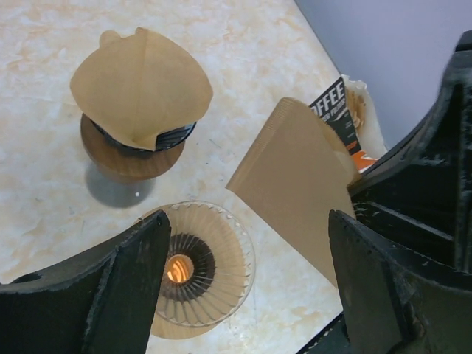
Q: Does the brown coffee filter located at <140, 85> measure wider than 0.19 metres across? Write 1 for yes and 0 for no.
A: 0
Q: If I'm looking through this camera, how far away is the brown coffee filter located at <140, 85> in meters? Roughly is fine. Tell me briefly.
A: Estimated at 0.26 metres.
